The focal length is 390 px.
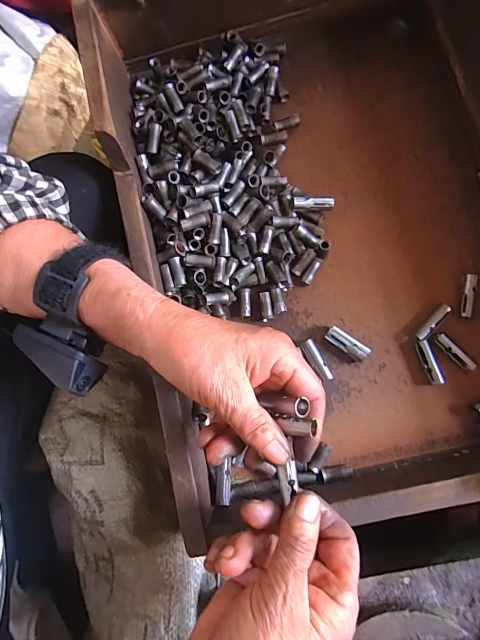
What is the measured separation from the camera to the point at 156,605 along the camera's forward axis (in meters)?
0.291

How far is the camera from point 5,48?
58.7cm

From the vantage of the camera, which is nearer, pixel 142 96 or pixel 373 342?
pixel 373 342

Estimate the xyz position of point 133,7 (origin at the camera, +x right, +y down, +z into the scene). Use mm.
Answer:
(-91, -268, 334)

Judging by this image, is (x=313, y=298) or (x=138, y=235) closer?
(x=138, y=235)

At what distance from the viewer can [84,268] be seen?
0.838 ft

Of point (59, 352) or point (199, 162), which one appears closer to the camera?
point (59, 352)

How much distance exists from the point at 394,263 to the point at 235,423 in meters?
0.208

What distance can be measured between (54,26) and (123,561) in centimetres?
80.2

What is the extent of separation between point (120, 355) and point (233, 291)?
0.121 meters

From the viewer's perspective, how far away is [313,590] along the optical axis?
0.219 m

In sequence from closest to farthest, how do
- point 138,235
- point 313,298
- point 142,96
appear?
point 138,235 → point 313,298 → point 142,96

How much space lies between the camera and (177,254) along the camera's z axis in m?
0.328

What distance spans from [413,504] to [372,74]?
379 millimetres

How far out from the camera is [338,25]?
38.3cm

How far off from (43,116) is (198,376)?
1.918ft

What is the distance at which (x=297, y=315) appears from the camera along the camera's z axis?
34.4 cm

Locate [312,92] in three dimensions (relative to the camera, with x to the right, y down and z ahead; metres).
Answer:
(0.070, -0.221, 0.379)

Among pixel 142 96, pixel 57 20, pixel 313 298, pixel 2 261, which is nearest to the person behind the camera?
pixel 2 261

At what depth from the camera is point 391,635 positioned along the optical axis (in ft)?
0.833

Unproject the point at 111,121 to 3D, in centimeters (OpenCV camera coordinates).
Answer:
(-9.9, -15.2, 29.9)

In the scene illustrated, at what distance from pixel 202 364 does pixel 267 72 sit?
0.971 ft

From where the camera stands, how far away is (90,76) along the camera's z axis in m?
0.300
